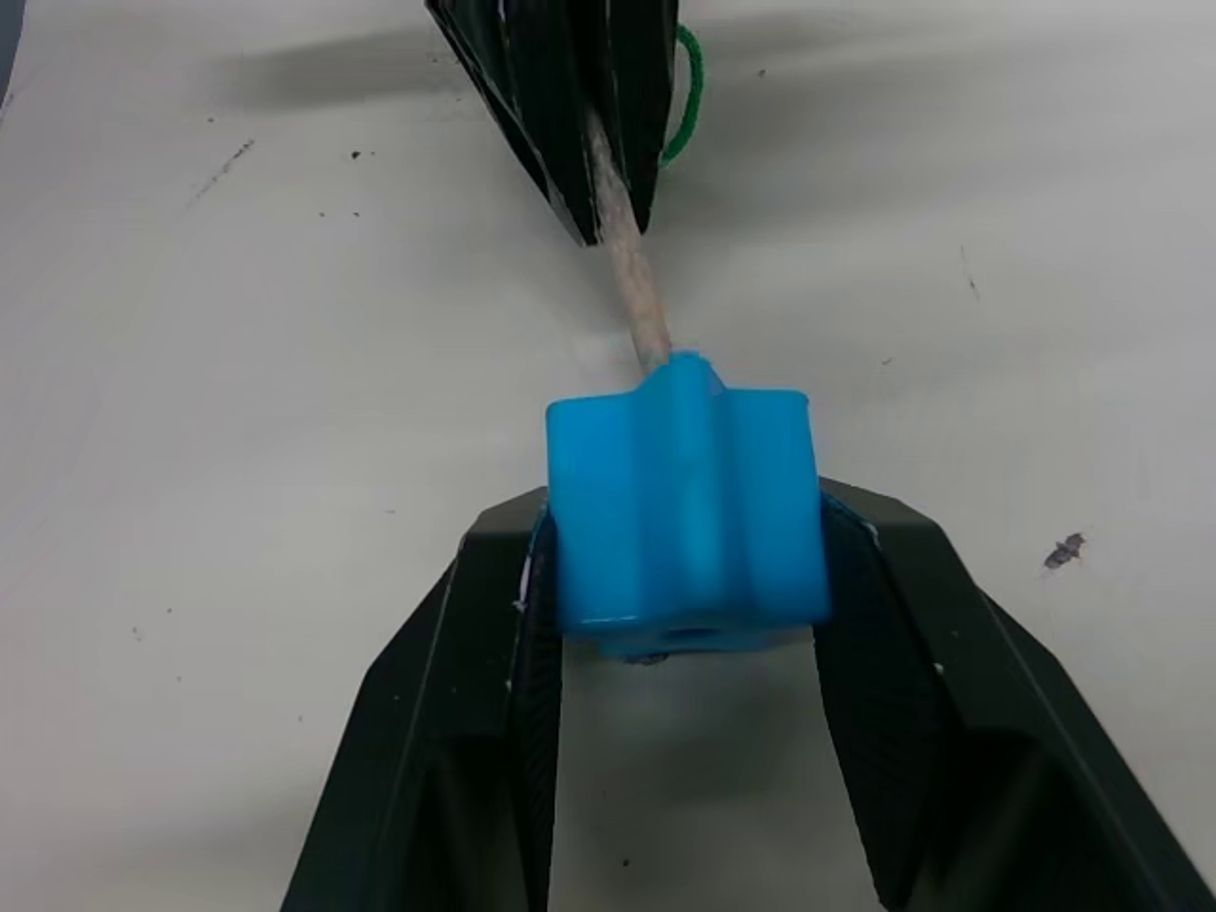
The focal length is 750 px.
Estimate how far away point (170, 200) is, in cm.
13.2
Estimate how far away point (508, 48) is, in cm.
9.2
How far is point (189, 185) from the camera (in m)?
0.134
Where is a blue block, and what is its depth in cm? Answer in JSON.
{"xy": [681, 475], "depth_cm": 7.6}
